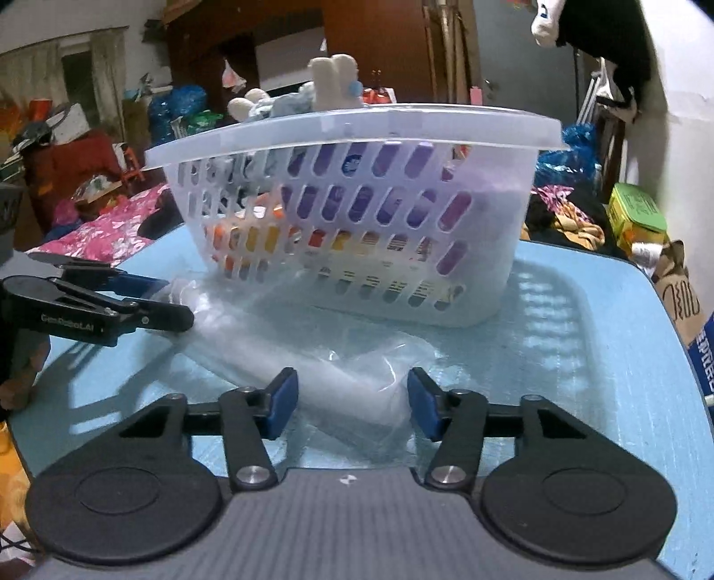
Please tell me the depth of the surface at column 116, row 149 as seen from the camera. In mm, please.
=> 2440
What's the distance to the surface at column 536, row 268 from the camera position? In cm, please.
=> 25.6
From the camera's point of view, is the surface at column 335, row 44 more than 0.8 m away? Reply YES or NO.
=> YES
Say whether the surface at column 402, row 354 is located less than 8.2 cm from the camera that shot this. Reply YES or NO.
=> NO
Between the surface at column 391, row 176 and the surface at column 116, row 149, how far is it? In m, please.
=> 3.603
